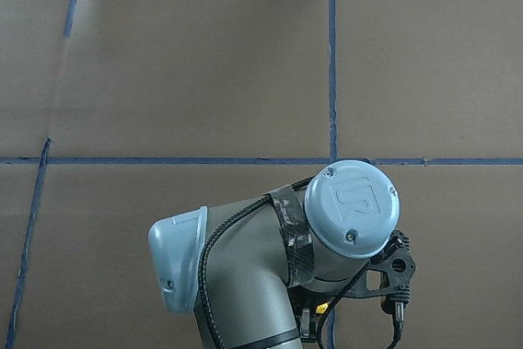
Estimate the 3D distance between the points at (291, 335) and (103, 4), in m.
0.728
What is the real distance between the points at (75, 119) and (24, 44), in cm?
16.0
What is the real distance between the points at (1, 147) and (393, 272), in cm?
60.5
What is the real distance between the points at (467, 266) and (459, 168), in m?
0.142
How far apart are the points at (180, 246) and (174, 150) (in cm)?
46.1
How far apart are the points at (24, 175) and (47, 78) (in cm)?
15.4
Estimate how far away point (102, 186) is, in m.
0.888
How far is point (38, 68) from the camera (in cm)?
94.6
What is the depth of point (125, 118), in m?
0.926
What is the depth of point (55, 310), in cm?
82.1
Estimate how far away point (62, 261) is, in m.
0.843
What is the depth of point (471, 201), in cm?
88.4
